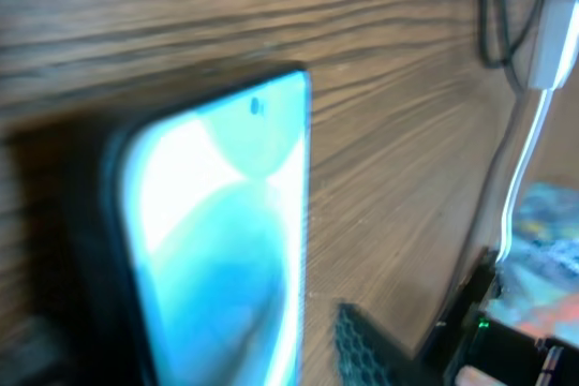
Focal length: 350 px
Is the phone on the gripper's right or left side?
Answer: Left.
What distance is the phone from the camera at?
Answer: Roughly 7.5 cm.
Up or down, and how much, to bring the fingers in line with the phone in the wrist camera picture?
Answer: Up: 3.1 cm.
